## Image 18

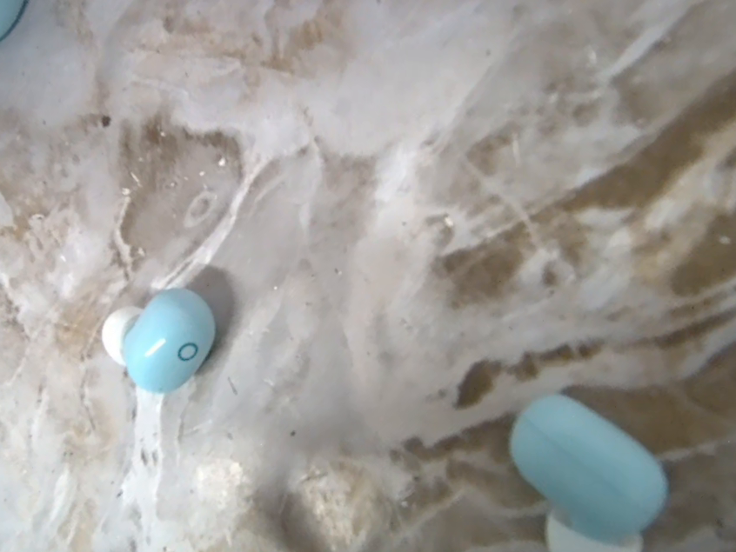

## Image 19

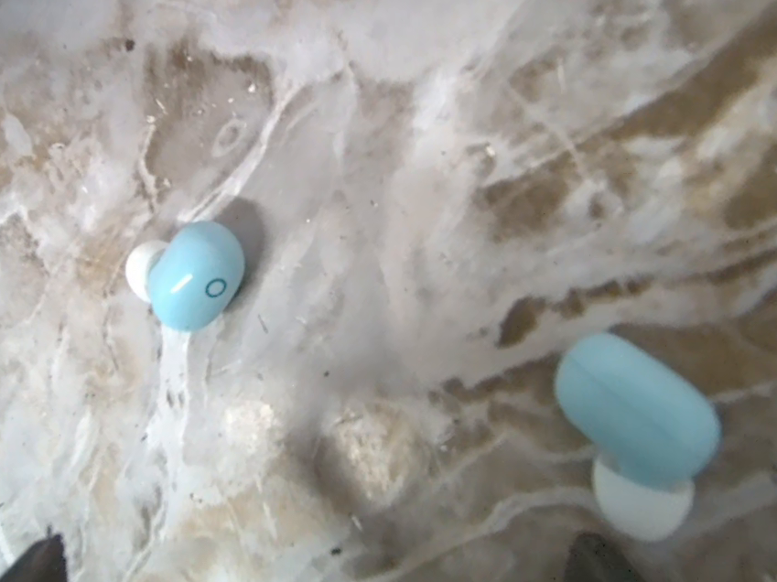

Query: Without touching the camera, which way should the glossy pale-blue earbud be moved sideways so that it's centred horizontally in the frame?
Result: right
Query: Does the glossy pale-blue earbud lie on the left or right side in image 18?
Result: left
